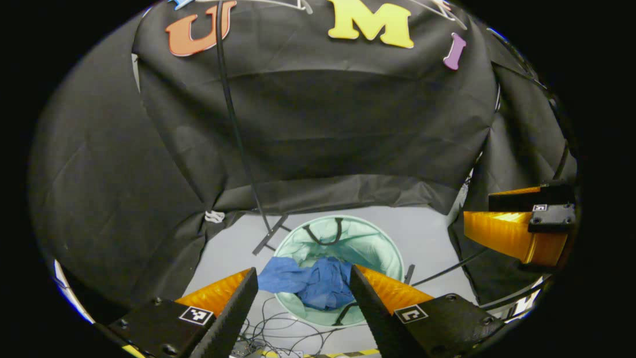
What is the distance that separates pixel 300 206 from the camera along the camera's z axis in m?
0.454

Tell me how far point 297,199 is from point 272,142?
177mm

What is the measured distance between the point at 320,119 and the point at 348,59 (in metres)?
0.129

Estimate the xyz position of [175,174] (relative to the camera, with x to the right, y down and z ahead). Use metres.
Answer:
(-0.322, -0.018, 0.331)

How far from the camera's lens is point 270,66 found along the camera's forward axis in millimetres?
224

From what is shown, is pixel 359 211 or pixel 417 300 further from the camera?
pixel 359 211

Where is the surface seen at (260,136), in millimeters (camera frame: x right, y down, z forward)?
(-103, -90, 317)

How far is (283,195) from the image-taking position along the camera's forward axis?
1.428 ft

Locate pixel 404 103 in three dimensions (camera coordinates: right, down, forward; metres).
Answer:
(0.159, -0.158, 0.288)

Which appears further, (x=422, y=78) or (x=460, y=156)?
(x=460, y=156)

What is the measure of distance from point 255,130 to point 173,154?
0.657 feet

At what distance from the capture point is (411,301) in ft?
0.247

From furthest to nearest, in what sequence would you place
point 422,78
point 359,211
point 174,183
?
point 359,211
point 174,183
point 422,78

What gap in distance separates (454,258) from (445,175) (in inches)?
9.26

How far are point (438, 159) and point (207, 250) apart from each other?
2.077 ft

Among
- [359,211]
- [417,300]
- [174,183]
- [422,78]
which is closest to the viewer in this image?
[417,300]

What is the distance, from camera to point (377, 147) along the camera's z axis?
1.194 feet

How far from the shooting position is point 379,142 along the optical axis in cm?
35.4

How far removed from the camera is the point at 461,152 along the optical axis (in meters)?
0.338

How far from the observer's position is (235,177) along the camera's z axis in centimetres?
39.7

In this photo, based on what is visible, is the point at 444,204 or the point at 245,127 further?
the point at 444,204

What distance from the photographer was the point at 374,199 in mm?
456

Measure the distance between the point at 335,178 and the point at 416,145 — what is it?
0.673ft
